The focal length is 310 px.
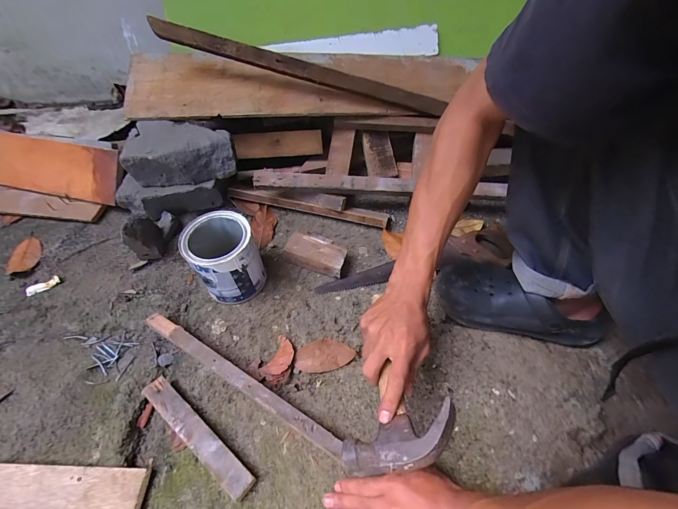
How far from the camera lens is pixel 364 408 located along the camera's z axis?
46.8 cm

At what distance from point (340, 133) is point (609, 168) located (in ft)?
1.67

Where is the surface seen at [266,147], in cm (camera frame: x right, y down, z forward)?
(-16.6, -24.3, 71.2)

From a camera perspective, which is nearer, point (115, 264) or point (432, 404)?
point (432, 404)

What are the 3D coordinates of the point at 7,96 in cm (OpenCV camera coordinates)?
(-91.2, -43.4, 86.1)

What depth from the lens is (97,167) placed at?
2.055 feet

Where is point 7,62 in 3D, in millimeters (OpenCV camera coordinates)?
(-833, -481, 785)

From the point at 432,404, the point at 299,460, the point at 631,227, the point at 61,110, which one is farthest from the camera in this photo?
the point at 61,110

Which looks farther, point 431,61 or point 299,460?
point 431,61

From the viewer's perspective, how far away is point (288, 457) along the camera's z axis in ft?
1.40

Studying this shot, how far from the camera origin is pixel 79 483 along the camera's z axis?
15.59 inches

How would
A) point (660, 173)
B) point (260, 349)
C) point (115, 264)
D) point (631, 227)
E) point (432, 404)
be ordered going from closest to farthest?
point (660, 173) → point (631, 227) → point (432, 404) → point (260, 349) → point (115, 264)

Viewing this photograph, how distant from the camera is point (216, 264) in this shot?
46.5 centimetres

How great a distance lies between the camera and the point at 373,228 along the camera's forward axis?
671mm

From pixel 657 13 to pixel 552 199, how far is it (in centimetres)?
24.9

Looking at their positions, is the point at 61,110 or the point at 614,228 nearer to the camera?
the point at 614,228

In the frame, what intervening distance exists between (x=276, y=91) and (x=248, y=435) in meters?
0.63

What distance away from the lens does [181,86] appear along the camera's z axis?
25.16 inches

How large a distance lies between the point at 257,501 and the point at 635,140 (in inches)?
23.21

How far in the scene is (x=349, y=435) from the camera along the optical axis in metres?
0.45

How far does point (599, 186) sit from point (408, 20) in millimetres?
1130

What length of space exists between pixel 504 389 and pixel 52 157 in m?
0.94

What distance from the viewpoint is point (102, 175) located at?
0.62 metres
